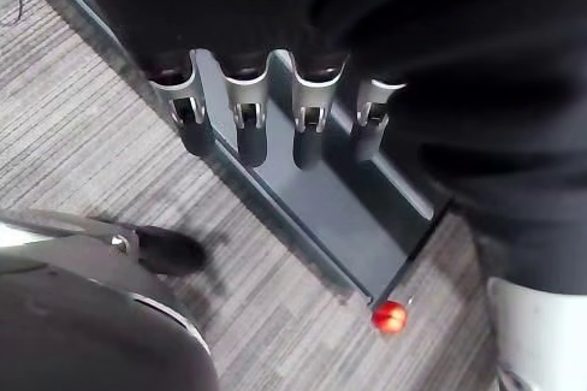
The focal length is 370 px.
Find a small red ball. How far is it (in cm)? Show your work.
Pixel: (391, 315)
Edges: (373, 311), (405, 322)
Span in pixels = sqrt((405 - 373)**2 + (322 - 311)**2) = 34 px
Real span ~ 5.9 cm
Depth = focal length * real span / span in pixels = 370 * 5.9 / 34 = 64.2 cm
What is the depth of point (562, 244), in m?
0.075
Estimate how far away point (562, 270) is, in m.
0.079
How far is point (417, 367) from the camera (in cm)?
74.1
